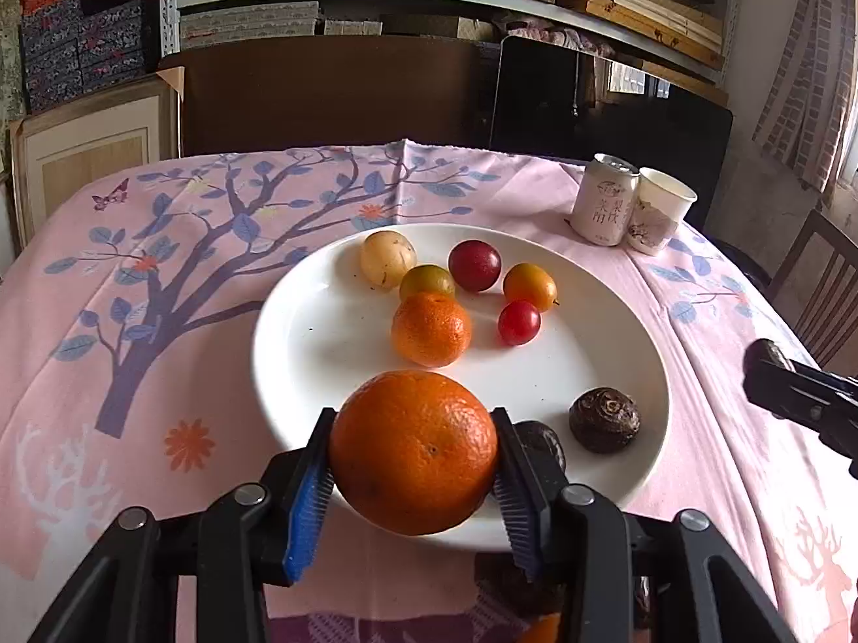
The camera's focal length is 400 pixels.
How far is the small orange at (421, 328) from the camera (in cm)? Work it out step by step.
Real size ~ 4.6 cm
Endpoints: (392, 325), (471, 335)
Apparent size = sqrt((471 - 392)**2 + (335 - 325)**2) = 80 px
Distance from the camera = focal length * real size / apparent size = 400 * 4.6 / 80 = 23.0 cm
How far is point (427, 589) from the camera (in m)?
0.16
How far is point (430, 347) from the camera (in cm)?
22.5
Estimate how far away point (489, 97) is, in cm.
100.8
